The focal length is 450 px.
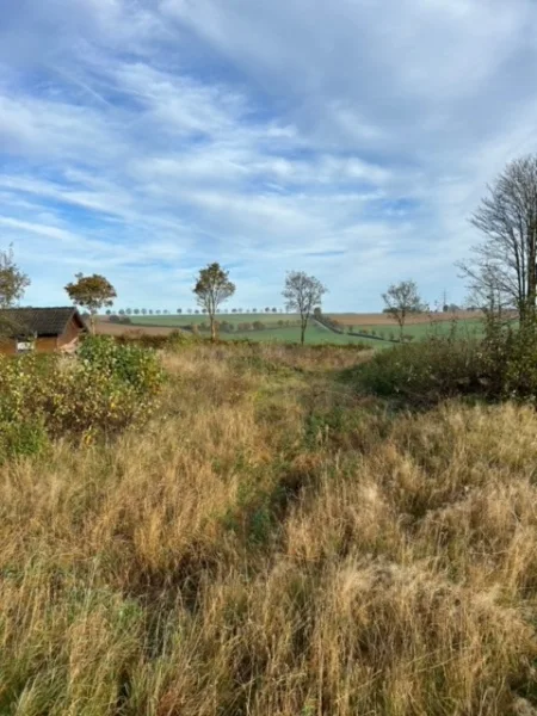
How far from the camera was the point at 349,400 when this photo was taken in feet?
32.0

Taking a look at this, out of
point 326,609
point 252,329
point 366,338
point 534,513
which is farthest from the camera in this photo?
point 252,329

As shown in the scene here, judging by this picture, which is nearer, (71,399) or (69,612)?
(69,612)

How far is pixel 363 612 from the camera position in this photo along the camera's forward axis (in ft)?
8.55

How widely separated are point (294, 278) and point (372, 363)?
29167 millimetres

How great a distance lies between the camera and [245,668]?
2334 mm

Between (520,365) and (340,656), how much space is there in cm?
672

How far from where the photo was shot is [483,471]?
4715 millimetres

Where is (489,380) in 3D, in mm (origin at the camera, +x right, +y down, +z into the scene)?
(4160, 415, 8414)

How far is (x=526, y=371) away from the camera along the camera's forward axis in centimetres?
759

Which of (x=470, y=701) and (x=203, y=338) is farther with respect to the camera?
(x=203, y=338)

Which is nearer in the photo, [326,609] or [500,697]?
[500,697]

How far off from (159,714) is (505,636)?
6.08 ft

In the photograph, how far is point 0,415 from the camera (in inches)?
220

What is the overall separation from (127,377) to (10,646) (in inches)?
212

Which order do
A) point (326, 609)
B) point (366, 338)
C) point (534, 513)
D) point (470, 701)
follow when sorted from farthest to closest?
point (366, 338) > point (534, 513) > point (326, 609) > point (470, 701)

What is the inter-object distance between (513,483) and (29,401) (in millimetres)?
5871

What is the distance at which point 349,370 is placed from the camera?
55.7ft

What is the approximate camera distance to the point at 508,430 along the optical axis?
5891 millimetres

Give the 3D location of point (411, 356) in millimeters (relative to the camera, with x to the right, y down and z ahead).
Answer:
(4029, -51, 12648)

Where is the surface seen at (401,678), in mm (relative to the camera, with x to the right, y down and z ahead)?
(638, 1536, 2146)

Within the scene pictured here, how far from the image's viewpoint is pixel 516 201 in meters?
24.1

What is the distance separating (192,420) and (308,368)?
38.2 ft
